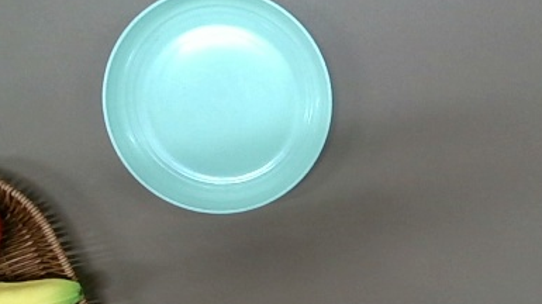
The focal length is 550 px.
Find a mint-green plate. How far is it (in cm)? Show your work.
Position in the image: (217, 89)
Opposite edges: (103, 100), (331, 100)
Size in pixels = 331 - 103 = 228 px
Real size ~ 19.7 cm
Distance from the camera = focal length * real size / size in pixels = 550 * 19.7 / 228 = 47.5 cm
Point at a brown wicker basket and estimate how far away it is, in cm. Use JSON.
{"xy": [30, 254], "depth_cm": 51.1}
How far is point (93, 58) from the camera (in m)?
0.486
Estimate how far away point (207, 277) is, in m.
0.528
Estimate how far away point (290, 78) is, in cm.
48.5
